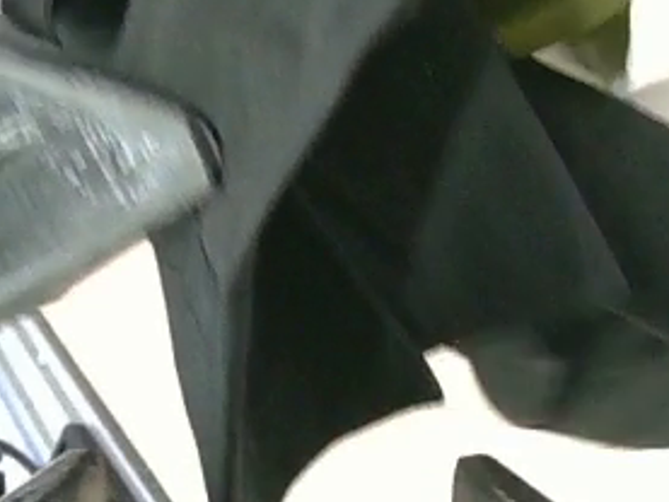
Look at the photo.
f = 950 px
### Tell me which of the surface at x=561, y=452 and the surface at x=121, y=153 sits nearer to the lens. Answer in JSON.
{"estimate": "surface at x=121, y=153"}

### Let me check the distance from the surface at x=25, y=126 to the surface at x=143, y=109. Use m. Answer in JSON.
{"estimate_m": 0.024}

### What's the distance from my viewpoint to the surface at x=397, y=500? Use m. Answer in JSON.
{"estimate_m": 0.380}

